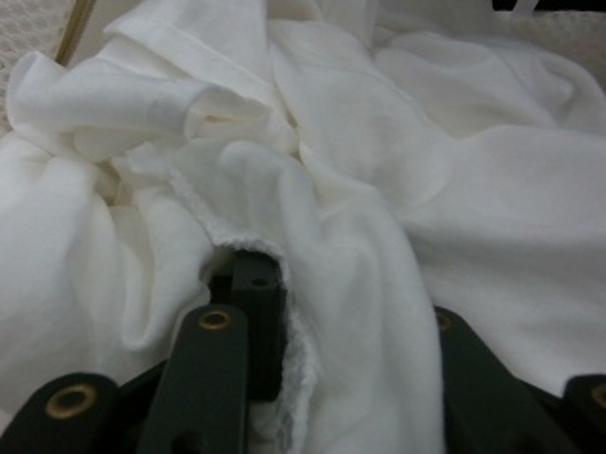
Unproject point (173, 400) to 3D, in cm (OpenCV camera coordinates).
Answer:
(-1.8, 2.3, 5.4)

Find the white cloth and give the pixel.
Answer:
(150, 190)

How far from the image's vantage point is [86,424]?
51mm

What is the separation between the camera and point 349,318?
0.231ft

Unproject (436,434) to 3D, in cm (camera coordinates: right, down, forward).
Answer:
(1.9, 2.9, 6.0)

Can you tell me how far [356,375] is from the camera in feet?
0.223

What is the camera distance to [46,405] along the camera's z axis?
2.11 inches

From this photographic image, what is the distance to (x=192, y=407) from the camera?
5.3 cm

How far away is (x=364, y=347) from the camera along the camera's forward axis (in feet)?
0.226

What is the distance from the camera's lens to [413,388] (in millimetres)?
63

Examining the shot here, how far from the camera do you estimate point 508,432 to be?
5.5 centimetres
